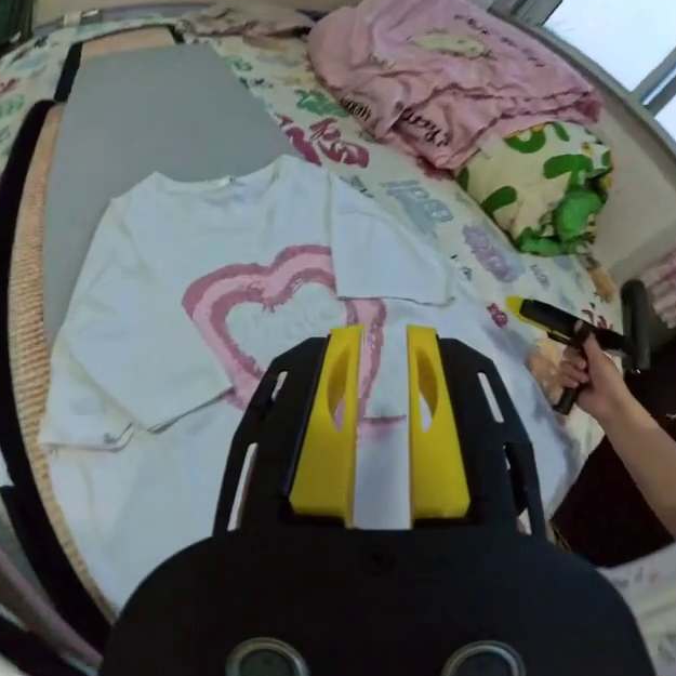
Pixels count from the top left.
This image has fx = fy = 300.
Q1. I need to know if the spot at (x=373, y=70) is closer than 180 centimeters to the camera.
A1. Yes

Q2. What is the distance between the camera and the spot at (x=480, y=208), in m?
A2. The spot at (x=480, y=208) sits about 0.953 meters away.

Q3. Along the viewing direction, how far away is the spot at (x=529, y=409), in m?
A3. Approximately 0.592 meters.

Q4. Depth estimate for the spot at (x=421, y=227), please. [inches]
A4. About 29.3 inches.

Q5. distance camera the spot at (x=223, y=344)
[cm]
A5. Close to 43.3 centimeters.

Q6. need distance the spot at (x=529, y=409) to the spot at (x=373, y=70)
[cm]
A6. Roughly 123.6 centimeters.

